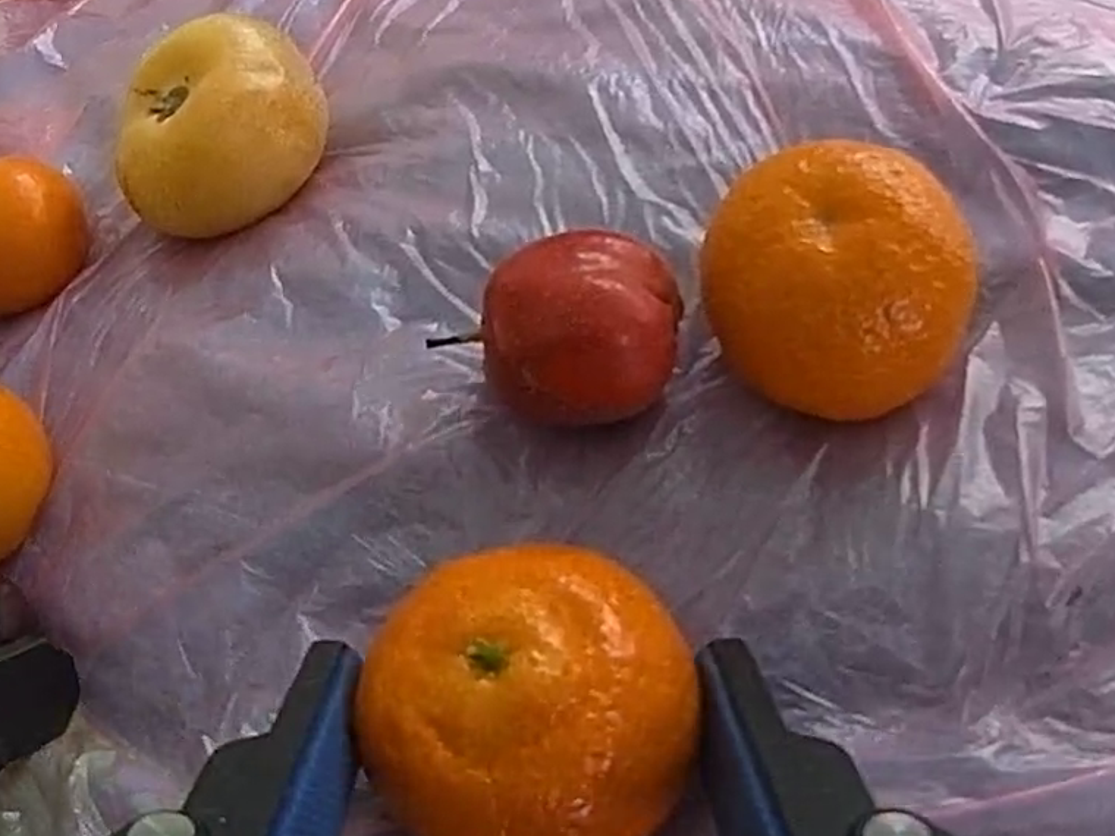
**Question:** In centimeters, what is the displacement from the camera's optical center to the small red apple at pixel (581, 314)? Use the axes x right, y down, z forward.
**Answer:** (0.8, -1.7, 13.3)

